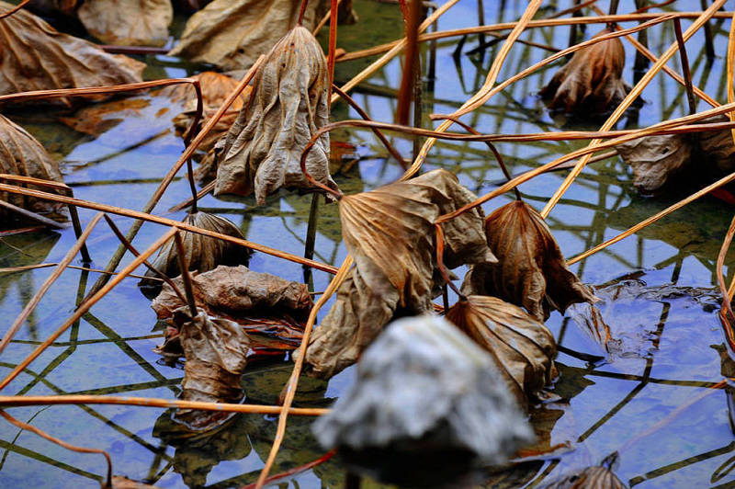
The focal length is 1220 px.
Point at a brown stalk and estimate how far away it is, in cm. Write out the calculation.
Location: (174, 172)
Opposite edges: (89, 293), (262, 56)
Apparent size = sqrt((262 - 89)**2 + (293 - 56)**2) = 293 px
True size ~ 33.0 cm
Distance = focal length * true size / apparent size = 1220 * 33.0 / 293 = 137.4 cm
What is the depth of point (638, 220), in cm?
155.2
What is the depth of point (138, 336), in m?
1.305
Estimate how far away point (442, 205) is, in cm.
117.7
